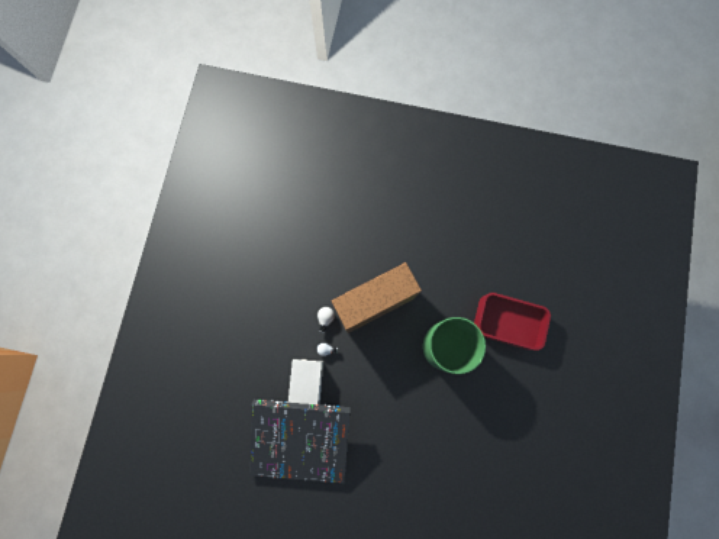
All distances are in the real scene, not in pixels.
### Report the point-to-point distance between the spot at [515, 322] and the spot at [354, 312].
32cm

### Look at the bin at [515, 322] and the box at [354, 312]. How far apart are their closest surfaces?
12cm

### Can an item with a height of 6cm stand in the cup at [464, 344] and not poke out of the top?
Yes

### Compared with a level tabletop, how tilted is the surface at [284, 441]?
25°

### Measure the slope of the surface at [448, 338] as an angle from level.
0°

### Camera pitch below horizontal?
79°

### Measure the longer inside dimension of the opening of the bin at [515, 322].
12cm

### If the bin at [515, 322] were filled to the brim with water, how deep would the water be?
3cm

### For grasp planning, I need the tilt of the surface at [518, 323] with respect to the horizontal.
0°

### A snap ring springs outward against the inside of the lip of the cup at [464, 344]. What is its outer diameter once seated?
9cm

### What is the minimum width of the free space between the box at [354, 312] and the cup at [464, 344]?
6cm

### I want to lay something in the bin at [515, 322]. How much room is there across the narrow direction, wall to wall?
7cm

